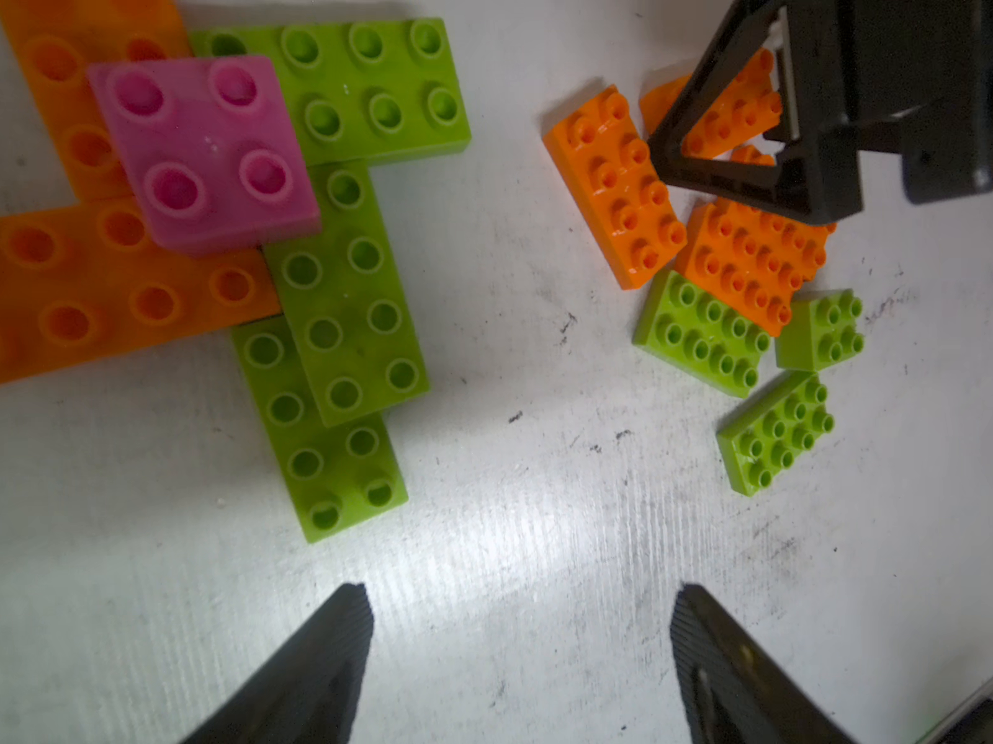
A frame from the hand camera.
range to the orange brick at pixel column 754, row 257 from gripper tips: 6.7 in.
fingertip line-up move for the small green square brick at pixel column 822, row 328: Right 5.6 in and up 0.7 in.
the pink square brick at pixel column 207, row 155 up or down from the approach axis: Up.
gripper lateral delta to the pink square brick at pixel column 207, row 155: Left 2.5 in.
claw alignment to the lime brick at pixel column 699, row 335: Right 3.0 in and up 0.8 in.
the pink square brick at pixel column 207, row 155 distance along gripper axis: 1.2 in.
